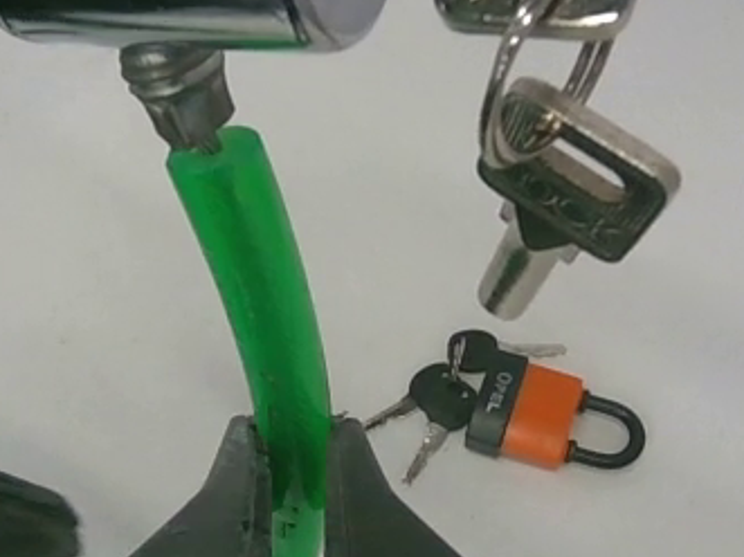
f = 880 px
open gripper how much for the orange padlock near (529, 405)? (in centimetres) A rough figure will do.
4 cm
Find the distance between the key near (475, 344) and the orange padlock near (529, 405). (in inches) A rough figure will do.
2 in
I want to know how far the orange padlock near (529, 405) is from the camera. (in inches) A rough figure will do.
15 in
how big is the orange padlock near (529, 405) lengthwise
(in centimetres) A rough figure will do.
7 cm
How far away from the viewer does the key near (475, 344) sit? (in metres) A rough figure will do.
0.41 m
